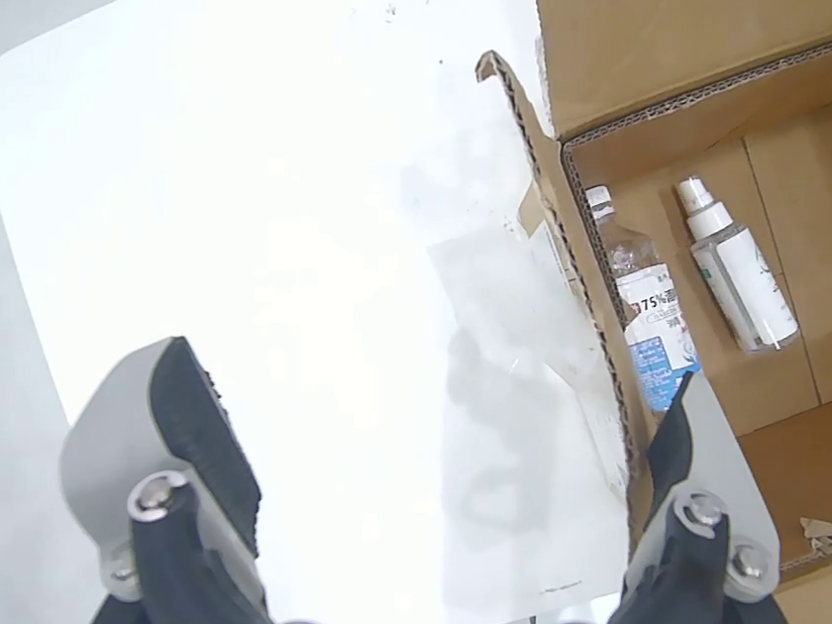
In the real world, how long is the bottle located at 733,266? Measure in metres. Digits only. 0.139
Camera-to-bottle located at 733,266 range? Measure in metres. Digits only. 0.329
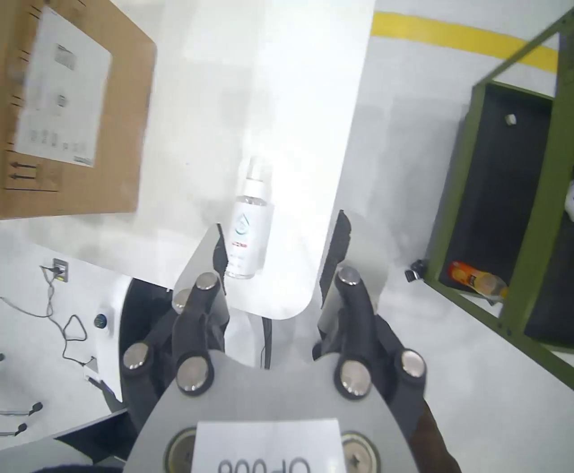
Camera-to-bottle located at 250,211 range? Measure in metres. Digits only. 0.241
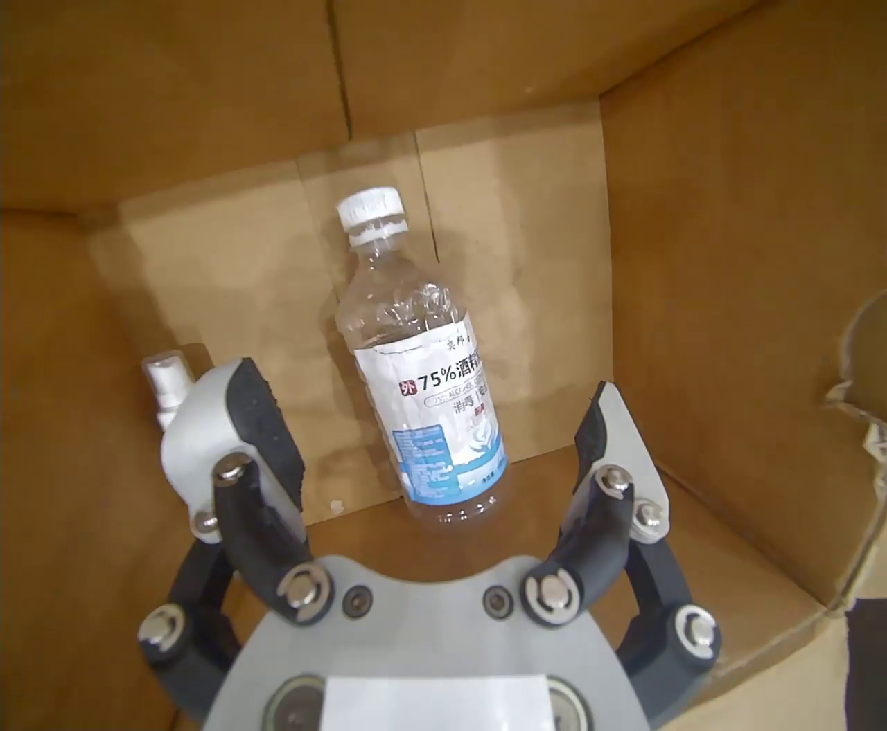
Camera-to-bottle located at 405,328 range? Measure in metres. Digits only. 0.154
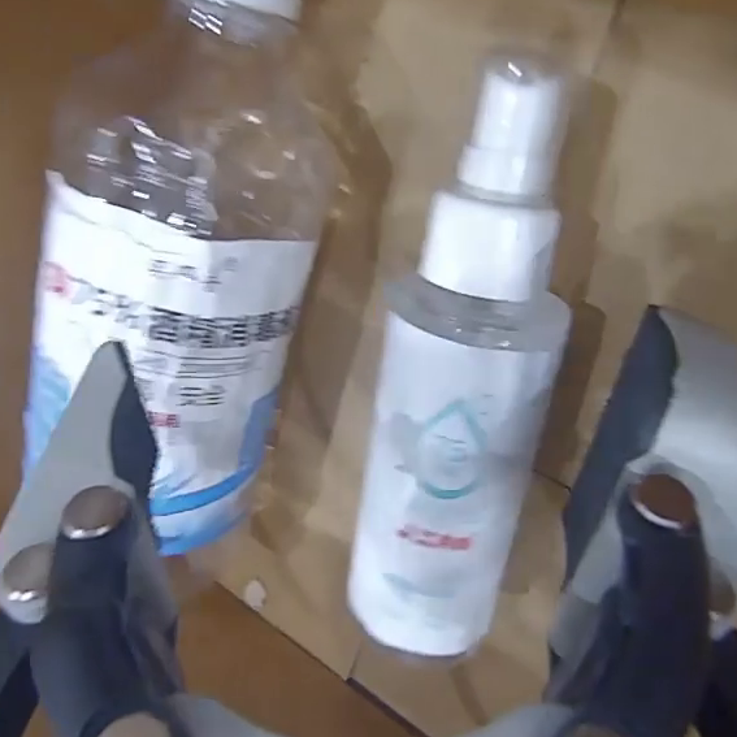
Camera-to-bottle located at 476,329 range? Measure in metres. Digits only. 0.117
